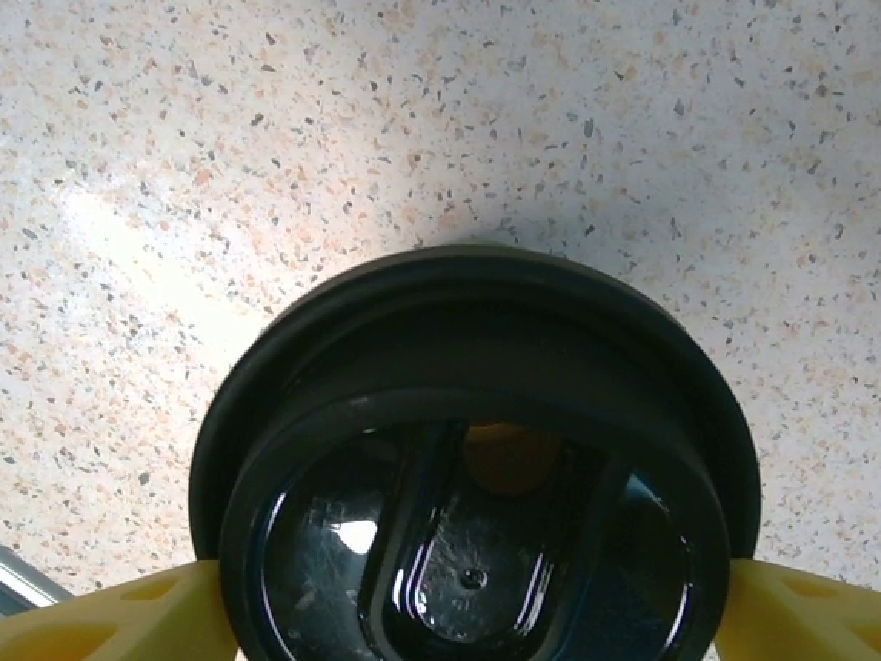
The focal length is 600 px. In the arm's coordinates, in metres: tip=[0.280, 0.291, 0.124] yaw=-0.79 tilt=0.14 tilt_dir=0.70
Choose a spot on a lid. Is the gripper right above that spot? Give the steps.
Lid: pixel (480, 500)
Spot straight below the gripper: (475, 589)
Error right in the picture ~ 0.001 m
Error up in the picture ~ 0.020 m
Picture right, in the arm's axes = (cos(yaw), sin(yaw)) = (cos(-0.79), sin(-0.79)) = (0.704, -0.710)
Picture up, in the arm's axes = (-sin(yaw), cos(yaw)) = (0.710, 0.704)
Move = error right * picture right + error up * picture up = 0.001 * (0.704, -0.710) + 0.020 * (0.710, 0.704) = (0.015, 0.013) m
Target = tip + move = (0.280, 0.291) + (0.015, 0.013) = (0.295, 0.304) m
Length of the move = sqrt(0.015**2 + 0.013**2) = 0.01985 m
Lined up (within 0.02 m)? 0.01985 < 0.02, so yes
